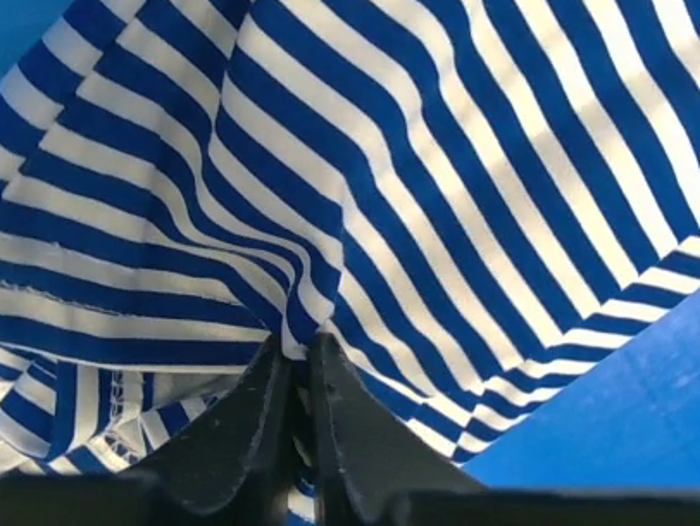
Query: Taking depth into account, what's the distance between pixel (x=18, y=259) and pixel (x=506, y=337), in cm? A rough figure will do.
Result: Around 11cm
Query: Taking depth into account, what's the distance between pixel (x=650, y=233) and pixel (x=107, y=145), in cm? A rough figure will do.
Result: Around 12cm
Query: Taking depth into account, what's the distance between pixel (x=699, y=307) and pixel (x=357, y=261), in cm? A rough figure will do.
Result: Around 10cm
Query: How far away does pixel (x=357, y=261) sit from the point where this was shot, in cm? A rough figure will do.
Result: Around 15cm
